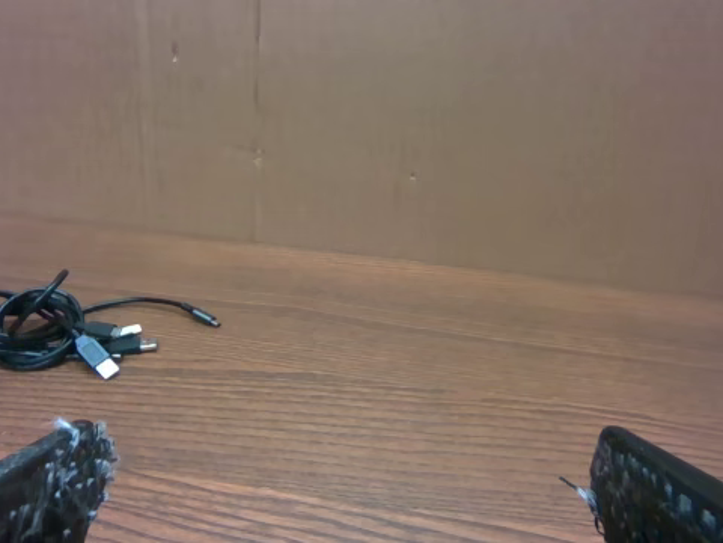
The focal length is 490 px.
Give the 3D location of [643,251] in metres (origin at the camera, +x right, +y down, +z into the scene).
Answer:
(0.352, -0.025, 0.609)

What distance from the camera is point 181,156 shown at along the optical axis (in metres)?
0.610

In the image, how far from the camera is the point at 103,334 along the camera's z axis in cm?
39.9

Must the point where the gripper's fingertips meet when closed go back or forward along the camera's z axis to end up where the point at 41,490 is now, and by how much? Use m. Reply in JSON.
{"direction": "back", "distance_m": 0.022}

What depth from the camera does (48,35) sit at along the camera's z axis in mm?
564

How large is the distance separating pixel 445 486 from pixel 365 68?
1.441 feet

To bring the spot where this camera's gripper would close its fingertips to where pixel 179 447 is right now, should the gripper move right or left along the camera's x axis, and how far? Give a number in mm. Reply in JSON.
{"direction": "left", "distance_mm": 120}

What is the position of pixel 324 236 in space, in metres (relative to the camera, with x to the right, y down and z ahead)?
(-0.048, -0.046, 0.638)

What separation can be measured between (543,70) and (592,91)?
0.061 meters

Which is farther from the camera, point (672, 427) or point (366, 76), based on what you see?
point (366, 76)

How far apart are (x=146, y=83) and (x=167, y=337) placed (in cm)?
32.7

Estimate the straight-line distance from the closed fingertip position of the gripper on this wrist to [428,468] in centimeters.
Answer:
25.7

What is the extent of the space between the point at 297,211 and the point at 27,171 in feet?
1.187

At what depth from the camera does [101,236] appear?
62.2cm

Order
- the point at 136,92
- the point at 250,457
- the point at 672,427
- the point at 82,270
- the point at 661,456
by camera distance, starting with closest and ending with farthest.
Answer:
1. the point at 661,456
2. the point at 250,457
3. the point at 672,427
4. the point at 82,270
5. the point at 136,92

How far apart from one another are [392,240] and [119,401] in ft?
1.232

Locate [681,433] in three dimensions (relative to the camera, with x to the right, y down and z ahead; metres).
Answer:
(0.252, 0.127, 0.384)

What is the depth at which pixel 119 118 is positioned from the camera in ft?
1.959

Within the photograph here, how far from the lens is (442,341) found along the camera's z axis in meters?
0.472

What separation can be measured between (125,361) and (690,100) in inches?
24.77

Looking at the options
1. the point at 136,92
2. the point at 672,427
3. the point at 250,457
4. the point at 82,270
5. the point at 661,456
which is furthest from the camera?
the point at 136,92

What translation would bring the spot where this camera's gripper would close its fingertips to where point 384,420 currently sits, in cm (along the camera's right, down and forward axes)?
(1.8, 7.7, 27.2)

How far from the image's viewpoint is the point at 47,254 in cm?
56.4

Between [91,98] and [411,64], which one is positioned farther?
[91,98]

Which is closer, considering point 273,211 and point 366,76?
point 366,76

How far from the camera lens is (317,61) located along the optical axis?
55.3 centimetres

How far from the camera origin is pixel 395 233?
0.628 meters
